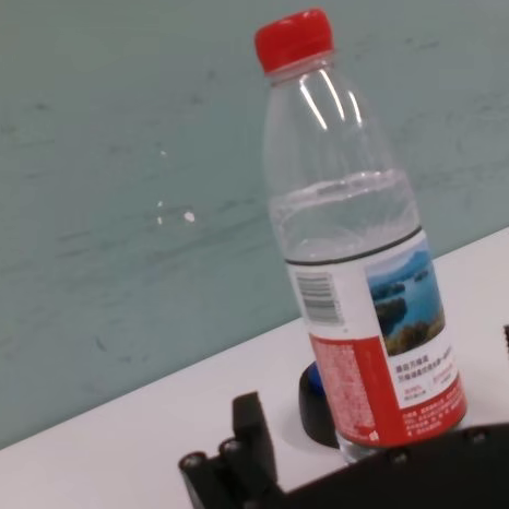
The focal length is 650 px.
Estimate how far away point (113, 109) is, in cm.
52.9
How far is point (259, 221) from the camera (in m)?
0.59
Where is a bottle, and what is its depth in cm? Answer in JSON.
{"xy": [342, 203], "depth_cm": 27.4}
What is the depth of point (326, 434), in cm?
38.1
